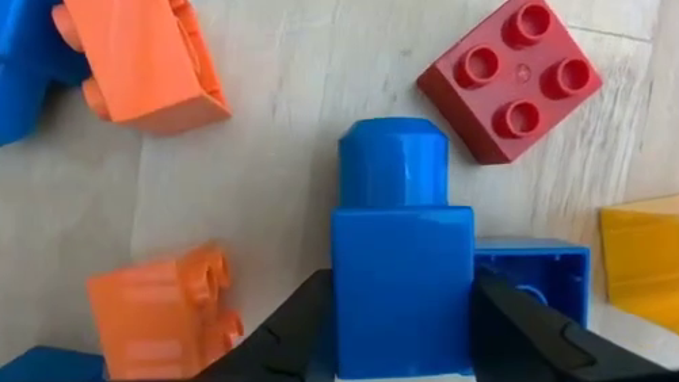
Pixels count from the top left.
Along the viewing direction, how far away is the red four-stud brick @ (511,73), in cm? 10.5 centimeters
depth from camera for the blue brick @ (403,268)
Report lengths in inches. 3.6 inches
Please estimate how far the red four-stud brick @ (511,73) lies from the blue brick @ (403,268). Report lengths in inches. 2.1 inches
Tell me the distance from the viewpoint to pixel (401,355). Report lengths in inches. 3.6 inches
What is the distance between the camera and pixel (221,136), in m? 0.121 meters
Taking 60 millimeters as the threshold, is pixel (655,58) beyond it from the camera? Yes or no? Yes
